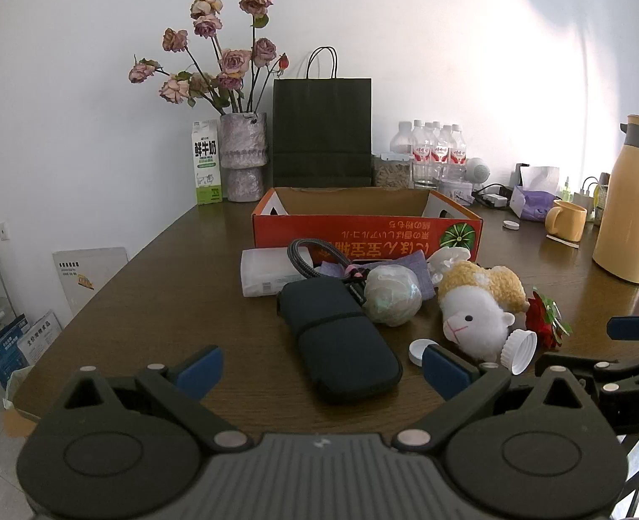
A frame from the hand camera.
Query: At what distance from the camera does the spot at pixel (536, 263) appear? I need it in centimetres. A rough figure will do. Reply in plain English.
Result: The spot at pixel (536, 263) appears at a camera distance of 45 centimetres.
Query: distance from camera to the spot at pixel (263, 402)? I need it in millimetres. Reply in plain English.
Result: The camera sees the spot at pixel (263, 402) at a depth of 226 millimetres.
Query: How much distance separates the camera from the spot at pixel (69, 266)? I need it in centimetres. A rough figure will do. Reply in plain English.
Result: The z-distance from the camera to the spot at pixel (69, 266) is 99 centimetres.
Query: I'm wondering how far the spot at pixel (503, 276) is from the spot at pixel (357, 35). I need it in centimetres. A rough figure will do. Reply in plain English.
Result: The 3D distance between the spot at pixel (357, 35) and the spot at pixel (503, 276) comes to 80 centimetres.
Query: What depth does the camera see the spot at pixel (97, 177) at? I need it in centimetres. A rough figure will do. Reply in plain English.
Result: The z-distance from the camera to the spot at pixel (97, 177) is 87 centimetres.
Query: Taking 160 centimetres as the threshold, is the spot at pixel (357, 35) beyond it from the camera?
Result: no
